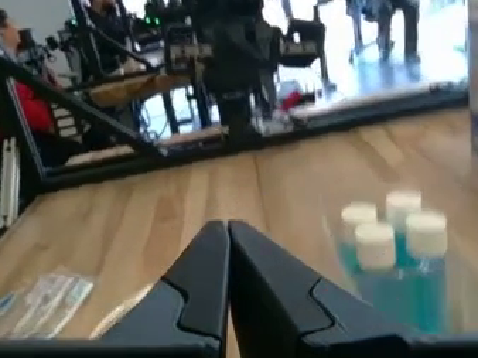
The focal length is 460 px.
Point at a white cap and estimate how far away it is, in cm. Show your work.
Location: (376, 249)
Edges: (375, 222), (375, 269)
Size in the image = 269 − 222 = 47 px
Actual size ≈ 2.9 cm
Distance = focal length × actual size / size in the image = 460 × 2.9 / 47 = 28.4 cm
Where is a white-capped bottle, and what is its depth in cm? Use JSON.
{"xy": [405, 200], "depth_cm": 30.6}
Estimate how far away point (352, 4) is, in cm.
404.1
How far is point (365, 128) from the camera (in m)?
0.71
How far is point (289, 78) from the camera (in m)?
0.56
